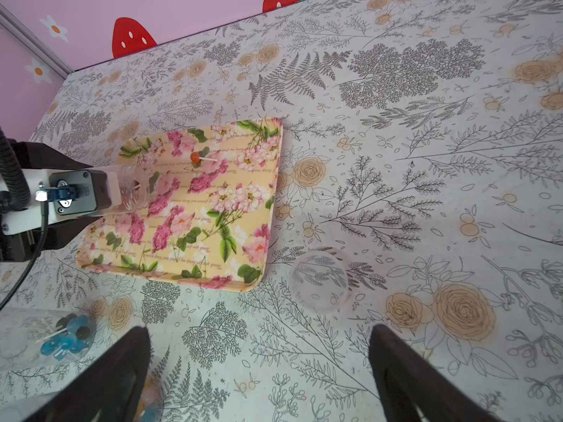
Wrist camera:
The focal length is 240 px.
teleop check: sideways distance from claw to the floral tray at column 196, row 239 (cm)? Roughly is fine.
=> 8 to the left
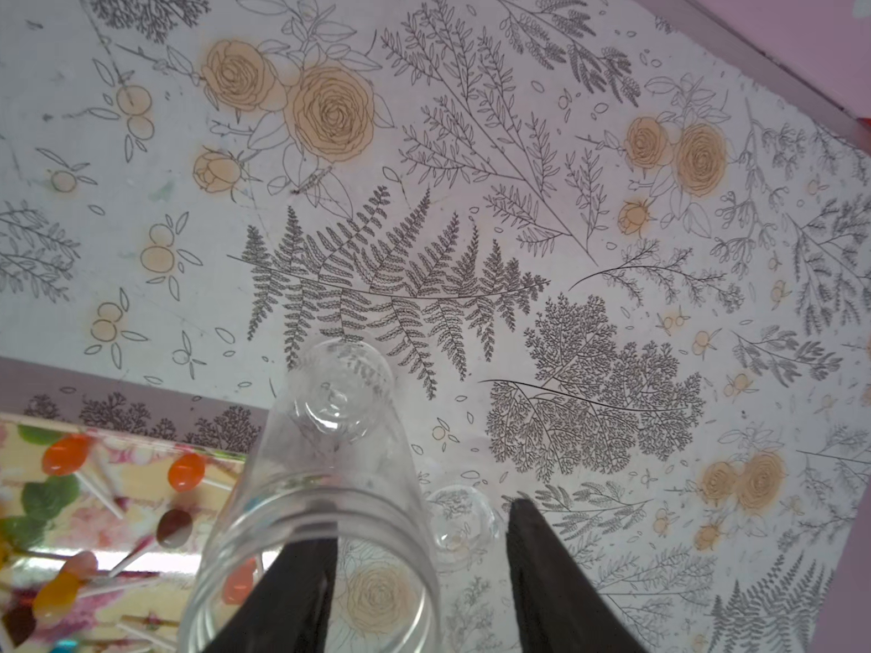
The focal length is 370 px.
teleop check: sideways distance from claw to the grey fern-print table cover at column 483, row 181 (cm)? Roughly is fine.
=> 3 to the right
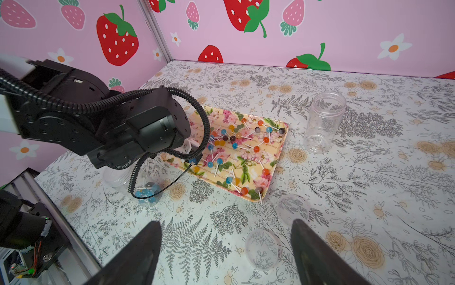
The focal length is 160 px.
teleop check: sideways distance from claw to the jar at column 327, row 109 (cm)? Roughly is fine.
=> 19 to the right
